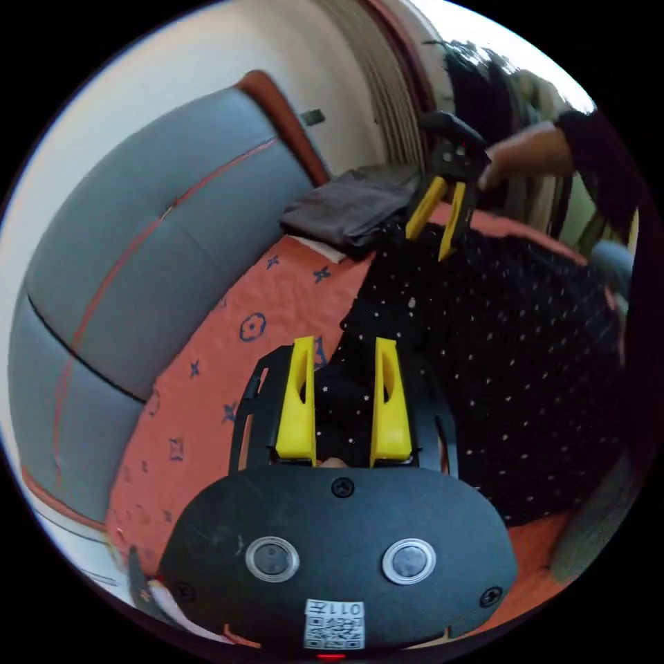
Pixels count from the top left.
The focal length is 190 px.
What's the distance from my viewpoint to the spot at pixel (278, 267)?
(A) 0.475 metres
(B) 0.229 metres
(A)
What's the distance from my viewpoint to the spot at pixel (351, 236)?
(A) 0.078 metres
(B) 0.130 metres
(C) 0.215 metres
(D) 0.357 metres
(D)
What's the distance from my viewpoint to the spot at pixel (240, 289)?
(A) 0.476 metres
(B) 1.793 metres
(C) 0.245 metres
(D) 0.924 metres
(A)
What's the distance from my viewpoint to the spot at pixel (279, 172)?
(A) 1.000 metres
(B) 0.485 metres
(B)
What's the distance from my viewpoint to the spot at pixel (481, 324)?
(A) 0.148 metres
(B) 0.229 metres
(B)
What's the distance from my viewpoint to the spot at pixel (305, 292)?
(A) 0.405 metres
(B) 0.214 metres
(A)
